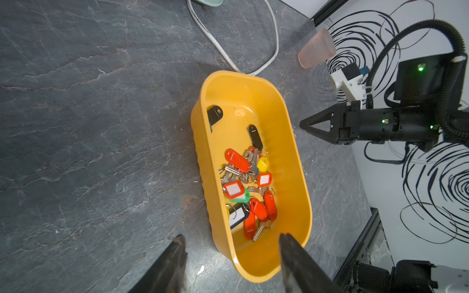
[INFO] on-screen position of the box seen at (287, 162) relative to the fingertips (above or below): above
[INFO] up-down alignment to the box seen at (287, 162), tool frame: down: 6.3 centimeters
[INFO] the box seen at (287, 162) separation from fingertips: 21.6 centimeters
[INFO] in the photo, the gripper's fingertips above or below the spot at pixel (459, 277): above
